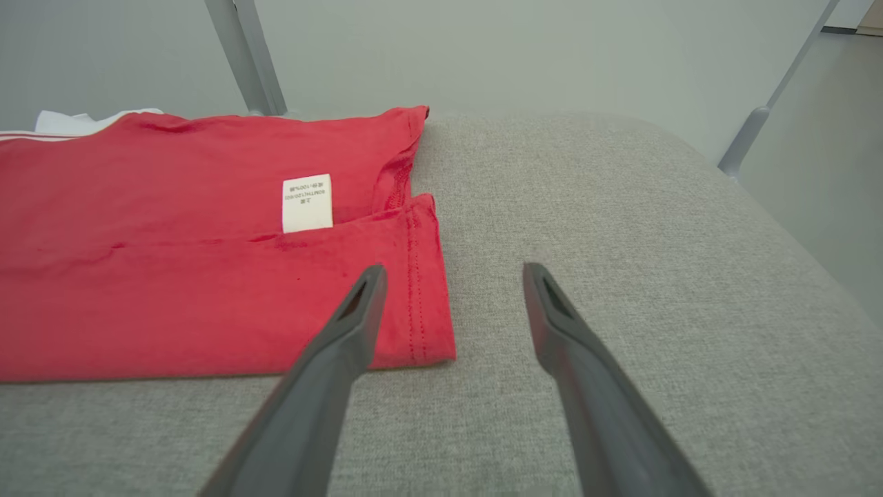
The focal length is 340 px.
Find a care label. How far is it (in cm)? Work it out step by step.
Pixel: (305, 190)
Edges: (282, 205), (331, 201)
Span in the image = sqrt((331 - 282)^2 + (205 - 201)^2) = 49 px
Actual span ≈ 2.8 cm
Distance = focal length * actual span / span in the image = 340 * 2.8 / 49 = 19.4 cm
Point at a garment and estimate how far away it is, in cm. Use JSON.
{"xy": [161, 285], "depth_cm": 16.8}
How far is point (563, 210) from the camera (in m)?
0.229
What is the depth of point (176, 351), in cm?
14.6
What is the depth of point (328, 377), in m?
0.069
